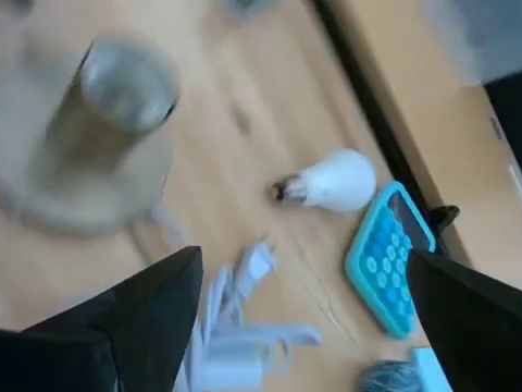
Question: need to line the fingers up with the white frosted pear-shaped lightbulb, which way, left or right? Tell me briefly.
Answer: I'd say right.

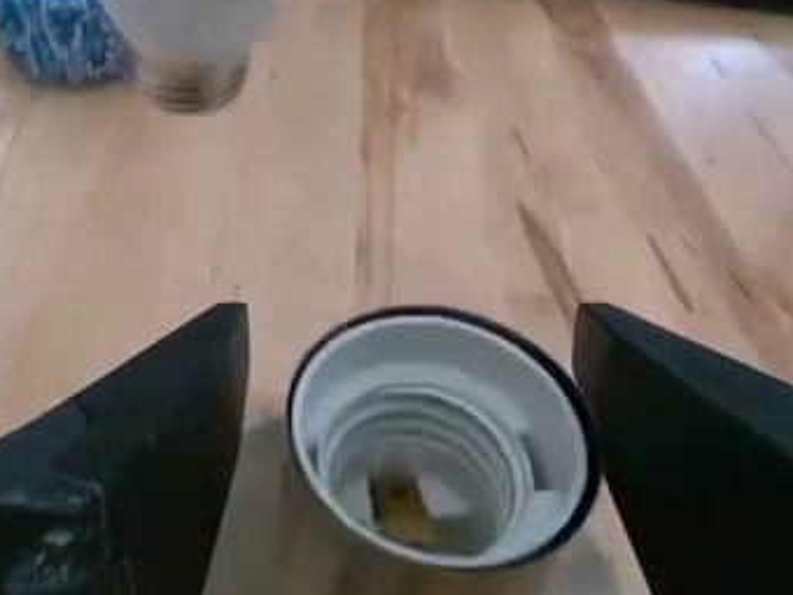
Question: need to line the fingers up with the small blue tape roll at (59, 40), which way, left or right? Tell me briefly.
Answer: I'd say left.

